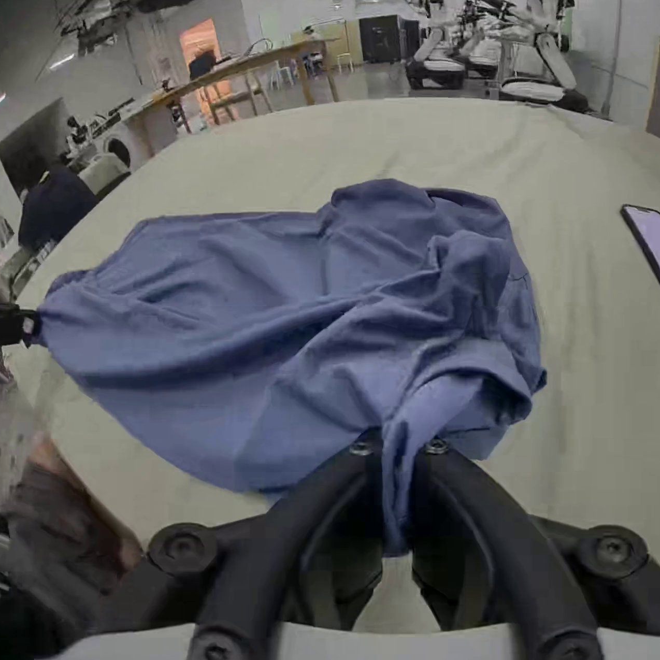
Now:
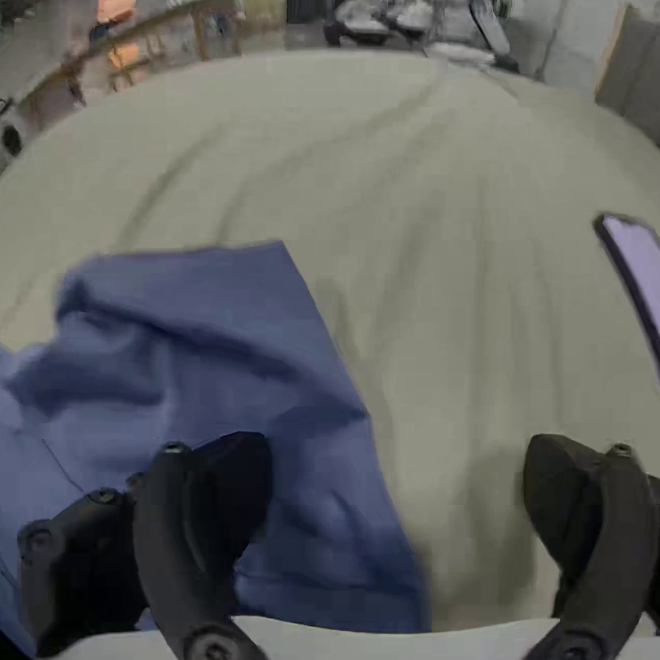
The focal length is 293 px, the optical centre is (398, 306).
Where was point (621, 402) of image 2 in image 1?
[629, 278]
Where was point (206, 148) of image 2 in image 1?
[397, 167]
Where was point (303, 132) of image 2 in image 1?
[454, 163]
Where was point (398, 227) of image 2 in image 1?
[516, 207]
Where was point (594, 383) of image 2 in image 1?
[613, 267]
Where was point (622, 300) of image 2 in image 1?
[632, 242]
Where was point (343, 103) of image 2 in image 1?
[469, 147]
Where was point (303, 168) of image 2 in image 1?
[463, 181]
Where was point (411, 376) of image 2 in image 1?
[530, 252]
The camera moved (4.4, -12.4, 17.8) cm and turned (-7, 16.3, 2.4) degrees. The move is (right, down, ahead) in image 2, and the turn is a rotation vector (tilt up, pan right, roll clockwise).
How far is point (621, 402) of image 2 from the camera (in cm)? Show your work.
Match in image 1: (629, 278)
Lens distortion: too large to triangulate
Estimated depth: about 12.2 cm
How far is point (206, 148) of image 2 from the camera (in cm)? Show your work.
Match in image 1: (397, 167)
Lens distortion: too large to triangulate
Estimated depth: about 20.1 cm
